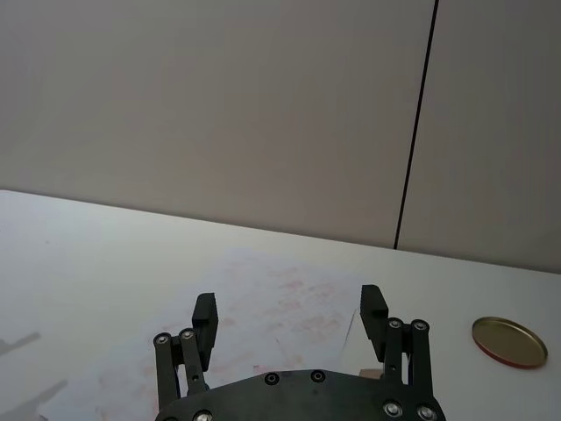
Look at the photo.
Looking at this photo, is the spot at [433, 323] farther from the camera than the spot at [410, 217]? Answer yes or no. No.
Any idea how far the spot at [410, 217] is from the spot at [528, 110]? About 203 mm.
From this vantage point, how far off is the spot at [443, 29]? About 442 mm.
At what distance from the camera does the spot at [77, 181] appear? About 663 mm.
Please report the distance between the lens and the spot at [147, 390]. About 304 mm.
The spot at [443, 29] from the spot at [77, 181], distance? About 669 mm.
How much is the distance from the spot at [147, 390] to the spot at [274, 189]? About 345 mm.
Camera-to-spot at [528, 110] range? About 443 mm.
